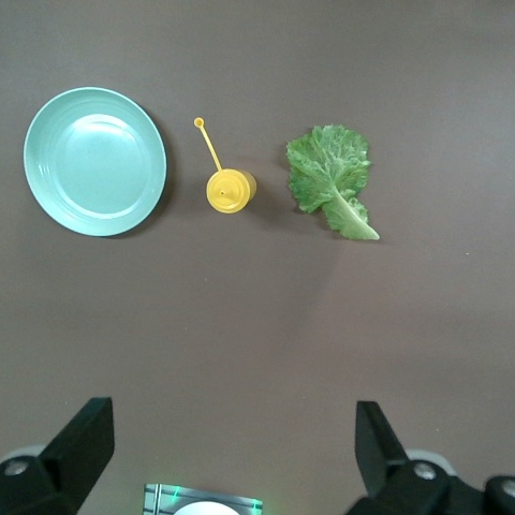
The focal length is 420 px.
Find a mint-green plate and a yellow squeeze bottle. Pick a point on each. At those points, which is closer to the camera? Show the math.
Mint-green plate: pixel (94, 161), depth ≈ 58.0 cm
Yellow squeeze bottle: pixel (229, 190), depth ≈ 43.8 cm
Compare the depths: 43.8 < 58.0
Closer to the camera: yellow squeeze bottle
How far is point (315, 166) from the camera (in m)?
0.559
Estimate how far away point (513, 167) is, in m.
0.568
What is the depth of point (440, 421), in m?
0.642
